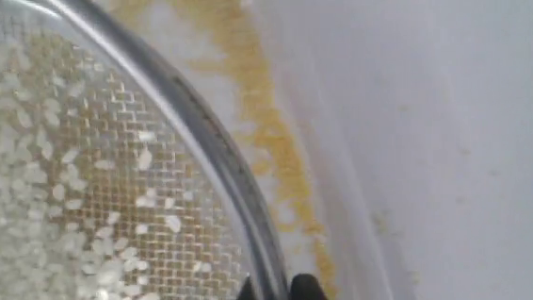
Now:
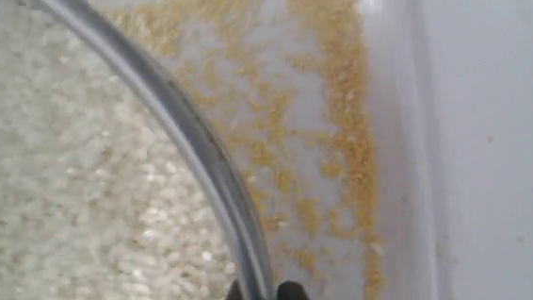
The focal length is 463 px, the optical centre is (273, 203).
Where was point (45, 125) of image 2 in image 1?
out of view
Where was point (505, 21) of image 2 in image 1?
out of view
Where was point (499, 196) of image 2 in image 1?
[433, 173]
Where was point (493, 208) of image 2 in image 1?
[429, 185]
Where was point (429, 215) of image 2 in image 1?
[367, 201]
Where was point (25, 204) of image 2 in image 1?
out of view
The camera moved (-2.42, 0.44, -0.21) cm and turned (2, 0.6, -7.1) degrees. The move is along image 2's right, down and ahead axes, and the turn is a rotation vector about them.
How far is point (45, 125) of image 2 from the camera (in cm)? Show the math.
Same point in image 1: out of view, so can't triangulate
Estimated depth ≈ 14.5 cm
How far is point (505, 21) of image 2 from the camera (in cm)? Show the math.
Same point in image 1: out of view, so can't triangulate
Estimated depth ≈ 15.4 cm
